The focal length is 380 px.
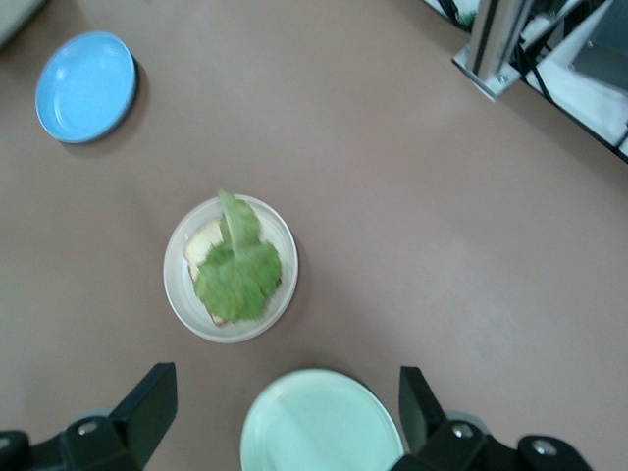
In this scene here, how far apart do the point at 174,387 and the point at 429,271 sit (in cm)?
38.6

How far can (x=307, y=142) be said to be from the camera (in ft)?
1.806

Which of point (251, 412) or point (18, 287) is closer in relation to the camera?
point (251, 412)

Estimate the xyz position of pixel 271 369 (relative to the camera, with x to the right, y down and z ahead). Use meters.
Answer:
(-0.060, 0.176, 0.503)

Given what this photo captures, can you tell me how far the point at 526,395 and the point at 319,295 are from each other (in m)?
0.268

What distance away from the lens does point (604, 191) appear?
447mm

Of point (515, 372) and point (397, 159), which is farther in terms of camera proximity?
point (397, 159)

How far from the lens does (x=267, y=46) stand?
23.50 inches

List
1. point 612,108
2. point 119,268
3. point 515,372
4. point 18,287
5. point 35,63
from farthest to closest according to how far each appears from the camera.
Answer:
point 35,63, point 18,287, point 119,268, point 612,108, point 515,372

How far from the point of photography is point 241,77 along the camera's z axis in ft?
1.961

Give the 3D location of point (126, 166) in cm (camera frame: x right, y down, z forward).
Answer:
(-31.2, -11.6, 62.0)

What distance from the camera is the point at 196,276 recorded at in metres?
0.538

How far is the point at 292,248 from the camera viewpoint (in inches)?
19.82

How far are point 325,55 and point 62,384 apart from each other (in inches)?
25.20

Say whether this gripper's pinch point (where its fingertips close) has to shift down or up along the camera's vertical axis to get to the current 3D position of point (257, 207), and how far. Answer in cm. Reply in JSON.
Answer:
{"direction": "up", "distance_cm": 10.1}

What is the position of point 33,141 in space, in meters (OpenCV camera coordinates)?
(-0.509, -0.172, 0.678)

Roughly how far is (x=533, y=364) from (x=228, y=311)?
0.376 m

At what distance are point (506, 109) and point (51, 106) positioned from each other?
0.741 metres

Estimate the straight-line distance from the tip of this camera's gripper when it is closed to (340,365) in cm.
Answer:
33.8

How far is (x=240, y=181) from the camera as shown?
566 millimetres

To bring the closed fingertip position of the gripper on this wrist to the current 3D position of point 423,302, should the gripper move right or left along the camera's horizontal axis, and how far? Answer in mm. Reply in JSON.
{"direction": "right", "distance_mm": 144}

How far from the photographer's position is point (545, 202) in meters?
0.461

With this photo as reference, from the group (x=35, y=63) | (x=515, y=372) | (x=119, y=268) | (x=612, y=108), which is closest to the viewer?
(x=515, y=372)

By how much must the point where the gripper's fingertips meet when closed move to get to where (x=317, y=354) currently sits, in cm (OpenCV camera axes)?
(1.2, 9.3, 32.9)

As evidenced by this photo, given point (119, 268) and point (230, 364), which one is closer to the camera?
point (230, 364)

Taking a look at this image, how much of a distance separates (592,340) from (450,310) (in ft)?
0.503

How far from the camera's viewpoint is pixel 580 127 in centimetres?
47.1
